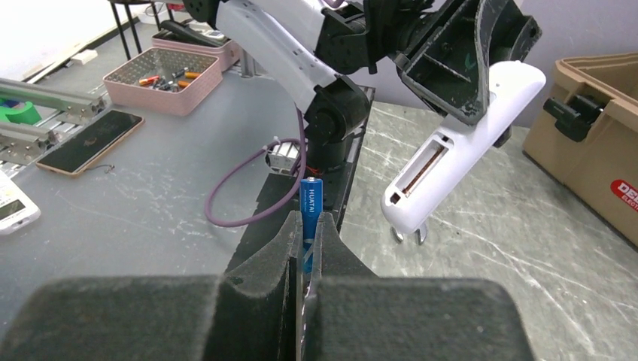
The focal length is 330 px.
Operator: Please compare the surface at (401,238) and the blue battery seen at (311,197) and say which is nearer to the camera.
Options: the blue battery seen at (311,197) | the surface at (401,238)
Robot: the blue battery seen at (311,197)
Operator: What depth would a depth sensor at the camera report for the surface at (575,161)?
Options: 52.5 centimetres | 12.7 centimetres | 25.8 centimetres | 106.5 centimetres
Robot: 52.5 centimetres
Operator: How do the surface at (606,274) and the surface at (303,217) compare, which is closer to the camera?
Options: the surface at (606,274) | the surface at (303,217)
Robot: the surface at (303,217)
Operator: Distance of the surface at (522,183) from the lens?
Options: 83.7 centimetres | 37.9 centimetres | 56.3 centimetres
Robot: 56.3 centimetres
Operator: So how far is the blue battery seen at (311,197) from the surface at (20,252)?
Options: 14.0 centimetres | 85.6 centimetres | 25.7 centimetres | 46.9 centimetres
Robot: 46.9 centimetres
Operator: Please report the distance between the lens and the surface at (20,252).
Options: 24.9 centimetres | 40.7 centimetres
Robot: 40.7 centimetres
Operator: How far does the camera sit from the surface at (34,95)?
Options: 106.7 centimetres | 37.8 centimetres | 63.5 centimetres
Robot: 63.5 centimetres
